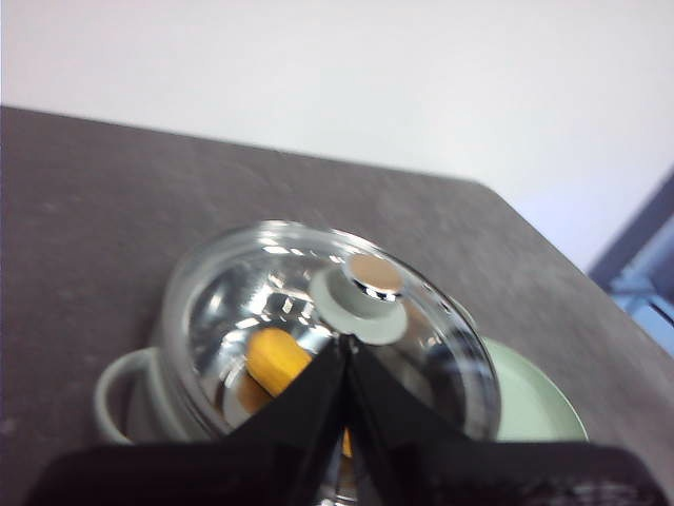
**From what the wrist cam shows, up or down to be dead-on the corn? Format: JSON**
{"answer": "down"}

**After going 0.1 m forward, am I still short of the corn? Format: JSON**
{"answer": true}

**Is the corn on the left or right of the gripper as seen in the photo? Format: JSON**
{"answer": "left"}

